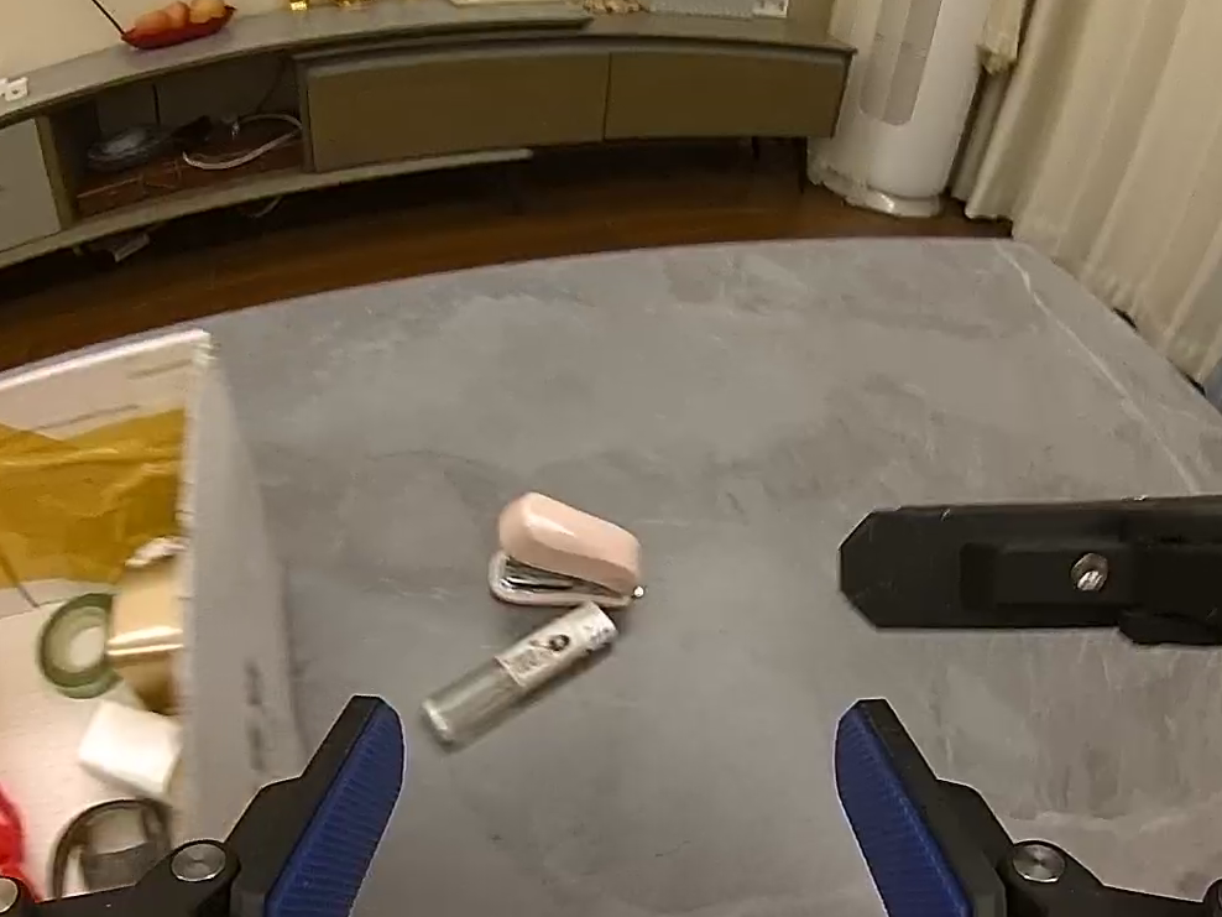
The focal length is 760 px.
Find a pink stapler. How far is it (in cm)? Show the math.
Position in the image: (568, 547)
Opposite edges: (500, 548), (640, 551)
Size in the image = √((640 − 500)² + (551 − 548)²) = 140 px
Physical size ≈ 5.6 cm
Depth = focal length × physical size / size in the image = 760 × 5.6 / 140 = 30.4 cm
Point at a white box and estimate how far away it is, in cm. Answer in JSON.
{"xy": [235, 610], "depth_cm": 19.4}
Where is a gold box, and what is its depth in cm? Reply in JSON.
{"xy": [149, 635], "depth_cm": 22.6}
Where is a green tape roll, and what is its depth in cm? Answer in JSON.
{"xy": [77, 646], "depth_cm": 26.4}
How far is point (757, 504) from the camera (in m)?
0.366
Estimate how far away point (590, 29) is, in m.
1.256
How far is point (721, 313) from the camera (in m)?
0.480
